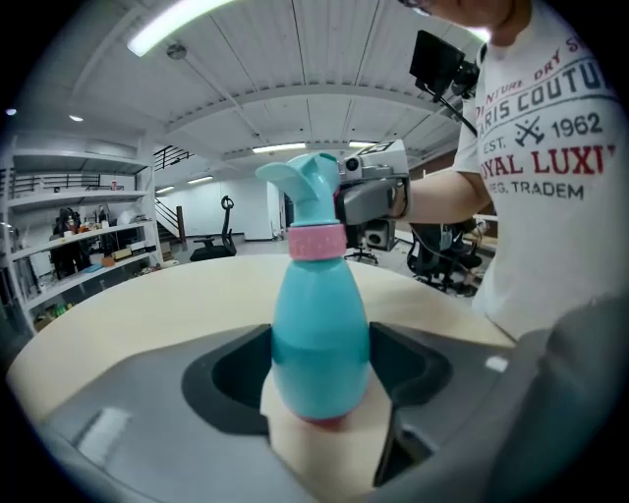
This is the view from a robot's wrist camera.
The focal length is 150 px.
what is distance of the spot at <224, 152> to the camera 3.314 meters
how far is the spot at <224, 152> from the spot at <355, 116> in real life 3.529 meters
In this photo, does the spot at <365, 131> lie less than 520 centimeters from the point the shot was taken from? yes
